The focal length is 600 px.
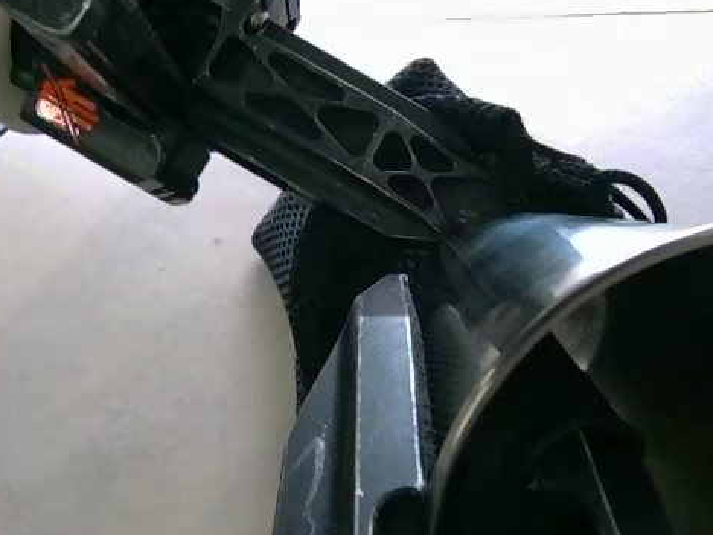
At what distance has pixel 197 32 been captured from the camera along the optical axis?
0.121 meters

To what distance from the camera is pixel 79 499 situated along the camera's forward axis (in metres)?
0.187

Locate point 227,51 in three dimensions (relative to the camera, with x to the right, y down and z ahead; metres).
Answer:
(-0.026, -0.044, 0.121)

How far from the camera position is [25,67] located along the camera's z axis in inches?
4.72

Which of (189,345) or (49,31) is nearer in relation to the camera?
(49,31)

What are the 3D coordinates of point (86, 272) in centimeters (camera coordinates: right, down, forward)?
(-12.6, 0.2, 28.2)

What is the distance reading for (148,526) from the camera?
0.168 m

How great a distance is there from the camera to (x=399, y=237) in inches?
4.69

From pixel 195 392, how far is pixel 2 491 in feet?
0.258

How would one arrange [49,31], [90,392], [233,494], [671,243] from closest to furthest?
[671,243]
[49,31]
[233,494]
[90,392]

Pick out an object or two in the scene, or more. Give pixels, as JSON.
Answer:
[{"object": "cup", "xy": [648, 397]}]

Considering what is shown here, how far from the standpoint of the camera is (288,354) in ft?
0.616

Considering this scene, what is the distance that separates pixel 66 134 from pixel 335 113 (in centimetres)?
5.6

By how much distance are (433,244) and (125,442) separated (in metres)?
0.135

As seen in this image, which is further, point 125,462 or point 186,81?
point 125,462

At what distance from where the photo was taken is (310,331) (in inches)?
5.59

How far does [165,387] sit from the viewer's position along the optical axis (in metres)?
0.203

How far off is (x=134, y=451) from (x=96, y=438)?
21 mm
